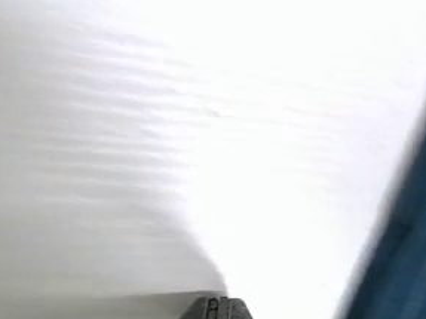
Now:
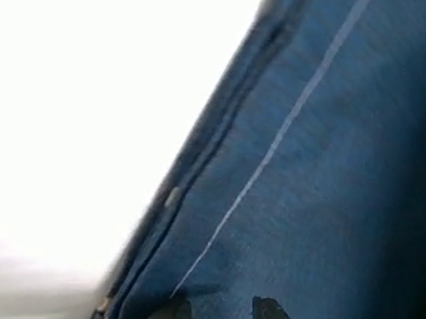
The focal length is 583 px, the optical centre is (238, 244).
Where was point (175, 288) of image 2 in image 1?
moved
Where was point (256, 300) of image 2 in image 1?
moved
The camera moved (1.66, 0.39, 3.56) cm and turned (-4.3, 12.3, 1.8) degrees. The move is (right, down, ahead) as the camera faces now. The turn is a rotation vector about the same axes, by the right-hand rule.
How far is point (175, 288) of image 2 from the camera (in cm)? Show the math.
Match in image 1: it moved, so can't triangulate
Estimated depth ≈ 13.4 cm
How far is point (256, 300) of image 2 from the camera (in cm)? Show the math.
Match in image 1: it moved, so can't triangulate
Estimated depth ≈ 13.7 cm
